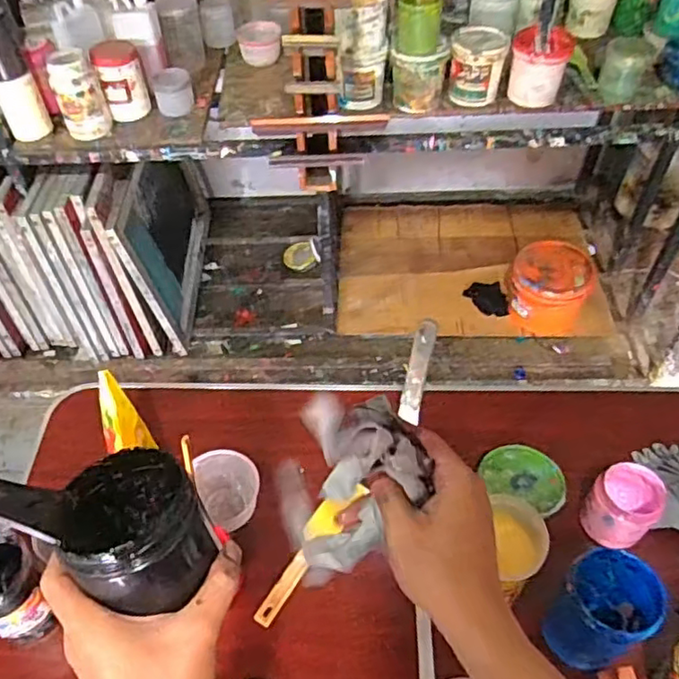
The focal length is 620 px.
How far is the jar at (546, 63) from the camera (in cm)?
138.2
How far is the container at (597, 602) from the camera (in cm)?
74.2
